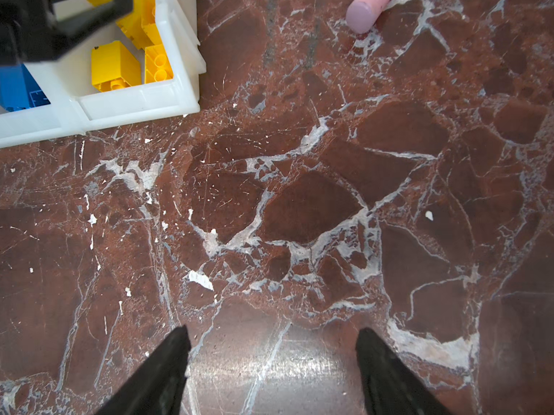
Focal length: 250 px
[request] Distance of the blue lego at (17, 93) from the gripper fingertips?
a) 31.5 cm b) 58.8 cm
[reply] a)
[request] Distance of the yellow brick at (114, 63) from the gripper fingertips?
a) 39.0 cm b) 26.8 cm
[reply] b)
